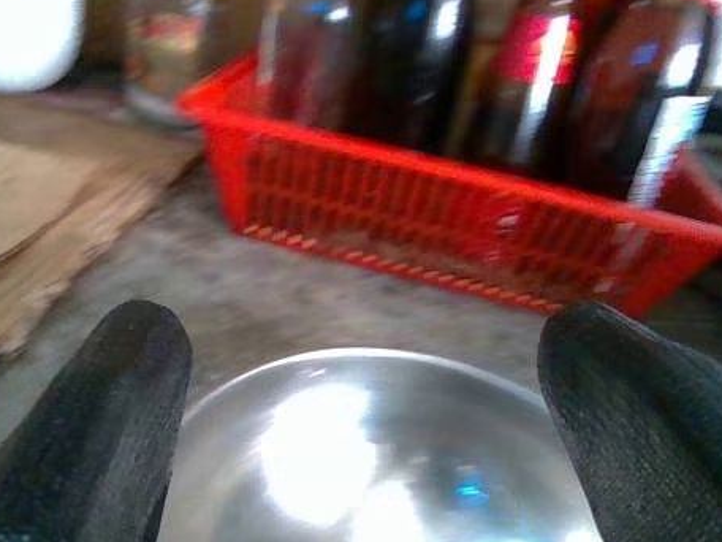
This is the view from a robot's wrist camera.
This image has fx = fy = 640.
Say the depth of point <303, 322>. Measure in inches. The depth is 13.1 in.
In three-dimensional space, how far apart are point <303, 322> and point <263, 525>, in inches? roughly 5.8 in
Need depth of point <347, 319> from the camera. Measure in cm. Maybe 34.5 cm.
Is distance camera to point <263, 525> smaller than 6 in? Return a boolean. False
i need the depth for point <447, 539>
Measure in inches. I'd estimate 8.2 in.
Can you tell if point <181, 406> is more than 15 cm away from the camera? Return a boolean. False
